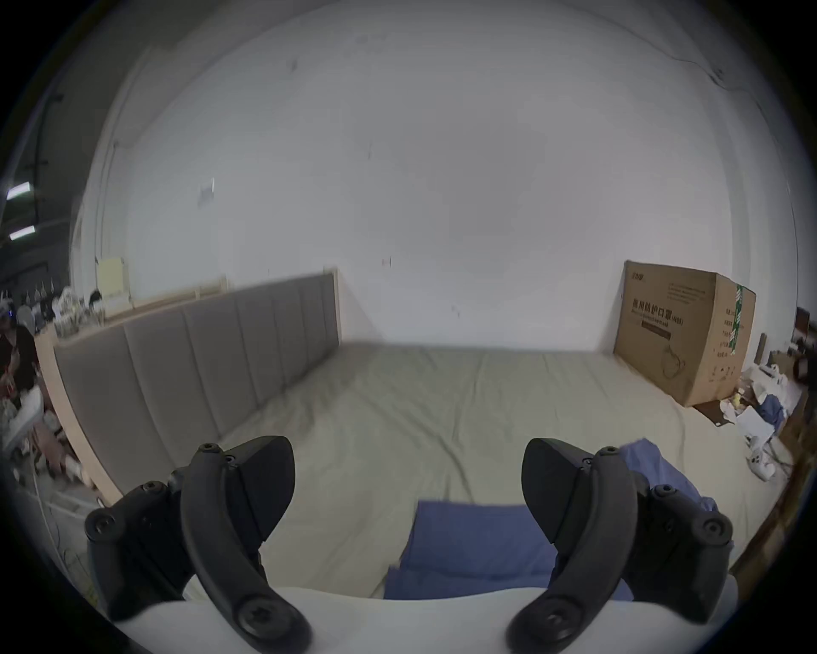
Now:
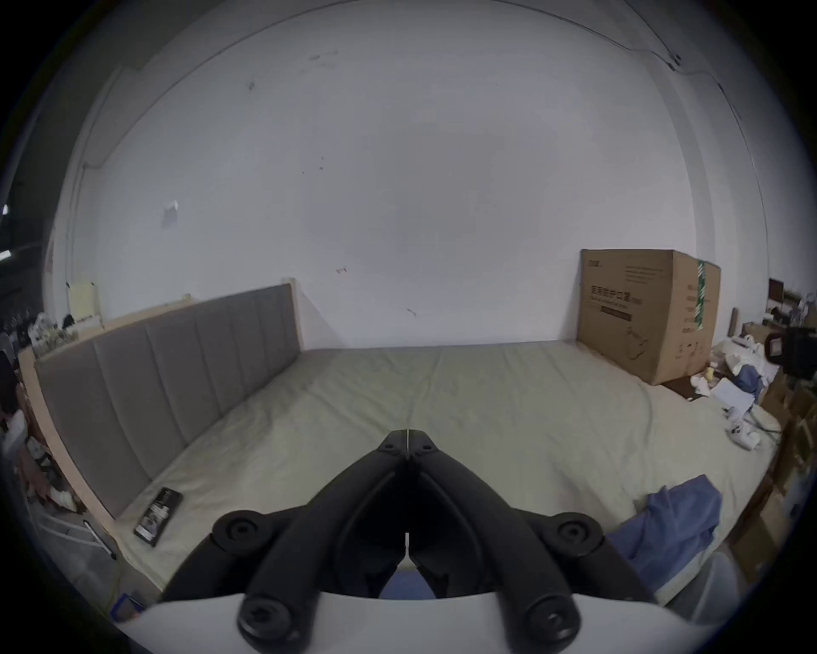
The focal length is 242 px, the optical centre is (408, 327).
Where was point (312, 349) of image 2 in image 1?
[351, 342]
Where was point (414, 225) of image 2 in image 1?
[464, 223]
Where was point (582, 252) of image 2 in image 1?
[627, 263]
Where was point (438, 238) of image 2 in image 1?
[487, 238]
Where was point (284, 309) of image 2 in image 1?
[326, 299]
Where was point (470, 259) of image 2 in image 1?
[518, 263]
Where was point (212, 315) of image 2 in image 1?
[254, 304]
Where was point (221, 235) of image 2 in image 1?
[261, 220]
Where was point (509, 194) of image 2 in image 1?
[560, 199]
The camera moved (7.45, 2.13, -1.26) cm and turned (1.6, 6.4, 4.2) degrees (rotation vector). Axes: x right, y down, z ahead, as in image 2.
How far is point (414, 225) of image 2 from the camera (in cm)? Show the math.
Same point in image 1: (464, 223)
Lens distortion: too large to triangulate
Depth by eye ≈ 105.6 cm
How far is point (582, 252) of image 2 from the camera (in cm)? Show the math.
Same point in image 1: (627, 263)
Lens distortion: too large to triangulate
Depth by eye ≈ 103.0 cm
